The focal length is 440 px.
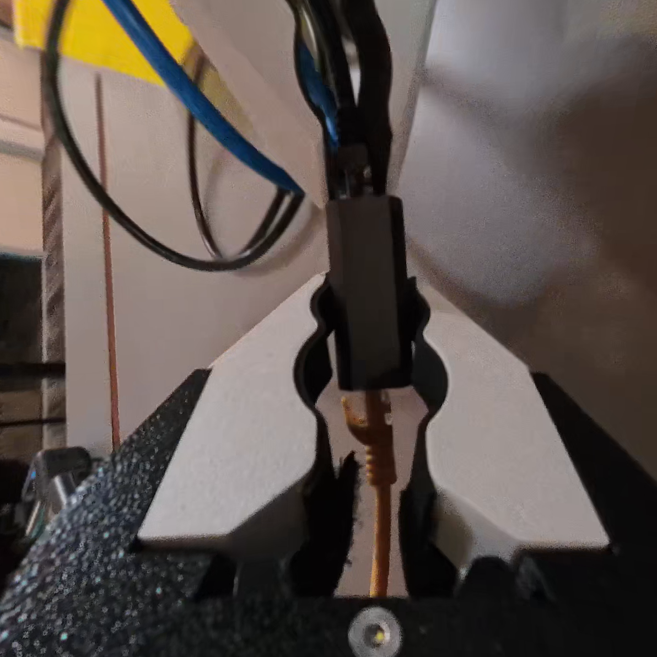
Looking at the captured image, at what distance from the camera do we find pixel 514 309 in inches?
6.24

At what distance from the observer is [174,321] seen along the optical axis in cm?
37.2

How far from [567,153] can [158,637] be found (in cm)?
16.9

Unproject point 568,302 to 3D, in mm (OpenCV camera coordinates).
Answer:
(83, -9, 144)

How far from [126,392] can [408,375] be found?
38.8 cm

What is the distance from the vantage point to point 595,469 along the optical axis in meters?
0.069

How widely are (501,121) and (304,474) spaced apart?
0.156 meters

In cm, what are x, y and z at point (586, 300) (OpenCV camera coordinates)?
(8.7, -0.9, 13.9)

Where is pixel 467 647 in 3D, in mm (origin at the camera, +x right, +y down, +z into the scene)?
(16, 35, 47)

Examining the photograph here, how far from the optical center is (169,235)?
389mm

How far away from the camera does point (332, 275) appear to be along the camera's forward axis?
12.1 cm

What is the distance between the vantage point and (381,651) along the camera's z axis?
52 millimetres

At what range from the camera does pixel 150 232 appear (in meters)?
0.419

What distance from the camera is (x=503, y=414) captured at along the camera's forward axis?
8.0 centimetres

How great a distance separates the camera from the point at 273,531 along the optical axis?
68mm
